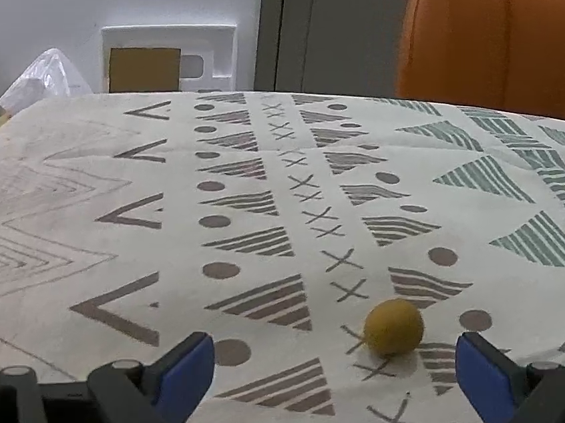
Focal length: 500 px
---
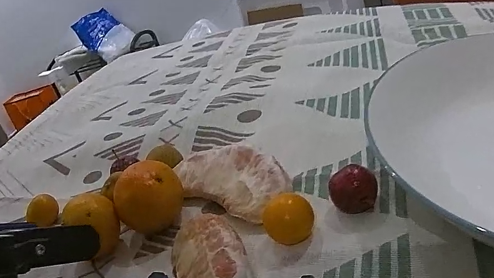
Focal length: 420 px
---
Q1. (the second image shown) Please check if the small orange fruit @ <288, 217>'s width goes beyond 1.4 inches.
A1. No.

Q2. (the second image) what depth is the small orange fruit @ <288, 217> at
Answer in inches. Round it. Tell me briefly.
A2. Close to 8 inches.

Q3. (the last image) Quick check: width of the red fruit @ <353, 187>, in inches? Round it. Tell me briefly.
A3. About 1 inch, judging by the image.

